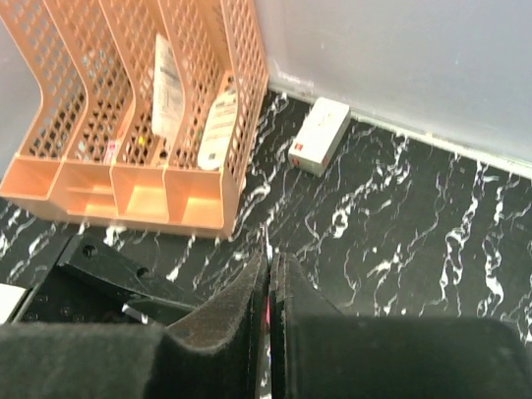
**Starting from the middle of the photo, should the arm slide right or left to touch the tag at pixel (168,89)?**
left

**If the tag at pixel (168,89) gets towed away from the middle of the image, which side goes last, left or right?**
right

